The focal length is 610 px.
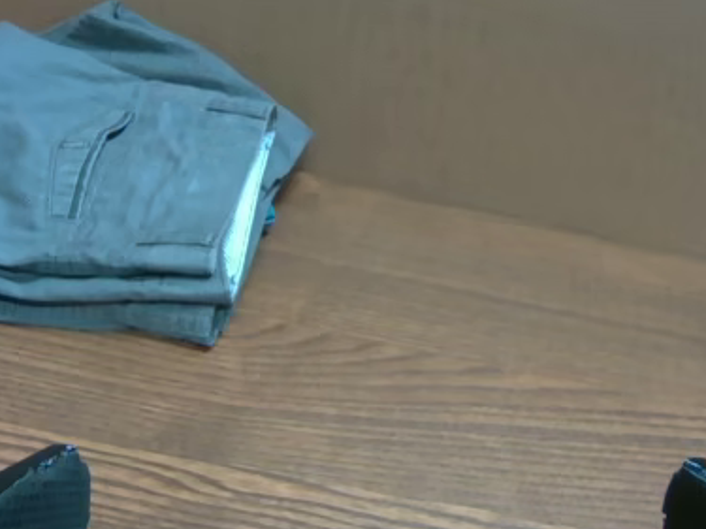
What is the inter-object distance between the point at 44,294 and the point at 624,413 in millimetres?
358

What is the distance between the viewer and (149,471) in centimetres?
28.8

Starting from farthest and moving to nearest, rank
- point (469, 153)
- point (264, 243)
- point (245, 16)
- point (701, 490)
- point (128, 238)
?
point (469, 153)
point (245, 16)
point (264, 243)
point (128, 238)
point (701, 490)

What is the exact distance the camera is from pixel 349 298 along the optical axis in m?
0.440

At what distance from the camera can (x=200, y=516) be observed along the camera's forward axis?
0.272 meters

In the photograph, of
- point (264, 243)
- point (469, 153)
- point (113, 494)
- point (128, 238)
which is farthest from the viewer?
point (469, 153)

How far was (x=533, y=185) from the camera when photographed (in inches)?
23.61

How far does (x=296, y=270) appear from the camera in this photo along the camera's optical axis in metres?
0.460

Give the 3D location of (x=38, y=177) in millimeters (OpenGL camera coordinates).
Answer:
(-199, 55, -397)

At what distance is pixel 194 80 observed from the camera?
0.531 meters

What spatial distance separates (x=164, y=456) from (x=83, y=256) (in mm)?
127

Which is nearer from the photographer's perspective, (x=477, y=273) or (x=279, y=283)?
(x=279, y=283)

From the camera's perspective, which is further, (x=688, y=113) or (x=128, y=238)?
(x=688, y=113)

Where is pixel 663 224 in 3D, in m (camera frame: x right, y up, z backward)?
(0.318, 0.041, -0.609)

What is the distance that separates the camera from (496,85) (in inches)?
21.73

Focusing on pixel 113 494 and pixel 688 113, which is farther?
pixel 688 113

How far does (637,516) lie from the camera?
314mm

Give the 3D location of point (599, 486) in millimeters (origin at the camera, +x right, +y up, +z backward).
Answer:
(136, -122, -328)

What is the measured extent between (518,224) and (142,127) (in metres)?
0.361

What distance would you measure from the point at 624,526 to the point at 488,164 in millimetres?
368

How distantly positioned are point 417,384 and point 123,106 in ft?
0.997

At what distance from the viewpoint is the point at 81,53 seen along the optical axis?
1.662ft

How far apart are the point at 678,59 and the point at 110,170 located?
0.477 meters
